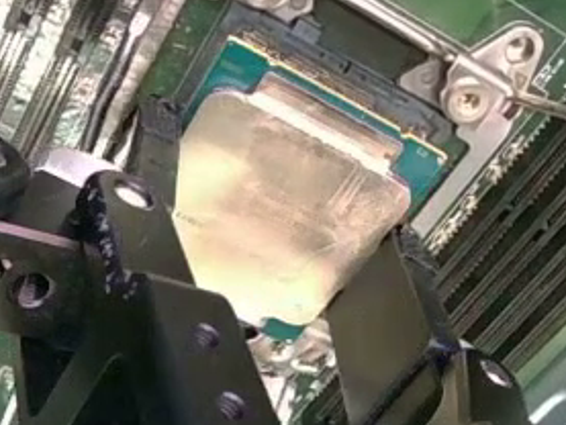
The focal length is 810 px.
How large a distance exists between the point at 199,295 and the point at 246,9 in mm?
72

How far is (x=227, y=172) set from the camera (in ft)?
0.461

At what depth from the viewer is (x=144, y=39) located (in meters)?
0.152

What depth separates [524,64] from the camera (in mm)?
162

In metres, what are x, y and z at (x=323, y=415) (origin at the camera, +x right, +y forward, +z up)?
(0.010, 0.206, -0.052)

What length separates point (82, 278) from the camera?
0.342ft

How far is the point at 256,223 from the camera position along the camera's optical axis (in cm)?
14.7

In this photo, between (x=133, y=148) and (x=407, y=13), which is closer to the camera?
(x=133, y=148)

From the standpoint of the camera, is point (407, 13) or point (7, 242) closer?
point (7, 242)

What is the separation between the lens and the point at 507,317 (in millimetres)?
195

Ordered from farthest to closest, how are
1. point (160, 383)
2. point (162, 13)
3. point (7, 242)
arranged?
point (162, 13)
point (7, 242)
point (160, 383)

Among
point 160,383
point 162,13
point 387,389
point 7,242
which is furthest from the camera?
point 162,13

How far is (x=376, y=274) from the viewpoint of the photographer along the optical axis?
0.489 feet

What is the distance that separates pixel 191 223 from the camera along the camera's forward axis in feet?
0.479

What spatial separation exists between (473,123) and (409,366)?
0.058m

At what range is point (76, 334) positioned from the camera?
106 mm

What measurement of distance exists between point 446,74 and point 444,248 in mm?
43

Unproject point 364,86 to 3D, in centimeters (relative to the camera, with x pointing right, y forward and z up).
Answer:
(1.5, 15.6, 2.4)

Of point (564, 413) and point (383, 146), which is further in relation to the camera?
point (564, 413)

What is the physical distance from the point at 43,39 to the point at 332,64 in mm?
54

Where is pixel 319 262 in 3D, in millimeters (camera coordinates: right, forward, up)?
(7, 153, -9)
